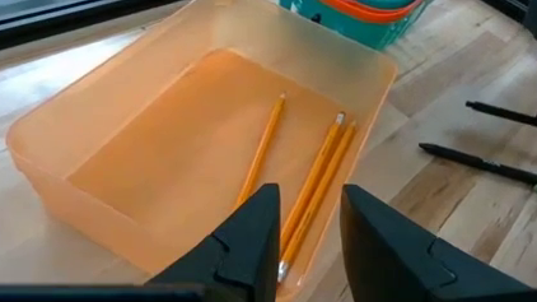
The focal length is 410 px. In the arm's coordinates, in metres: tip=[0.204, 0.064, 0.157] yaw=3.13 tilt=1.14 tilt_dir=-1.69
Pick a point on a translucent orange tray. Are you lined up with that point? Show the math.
Translucent orange tray: pixel (97, 105)
Going straight down, the gripper lands: below the picture
Offset right in the picture ≈ -0.113 m
Offset up in the picture ≈ 0.158 m
Picture right, in the arm's axes = (cos(yaw), sin(yaw)) = (cos(3.13), sin(3.13)) = (-1.000, 0.012)
Picture up, in the arm's axes = (-sin(yaw), cos(yaw)) = (-0.012, -1.000)
Move = offset right × picture right + offset up × picture up = -0.113 × (-1.000, 0.012) + 0.158 × (-0.012, -1.000) = (0.111, -0.159) m
Goal = tip + move = (0.204, 0.064) + (0.111, -0.159) = (0.315, -0.095) m
Distance to move = √(0.111² + (-0.159)²) = 0.194 m
Lined up (within 0.02 m)? 0.194 ≥ 0.02, so no
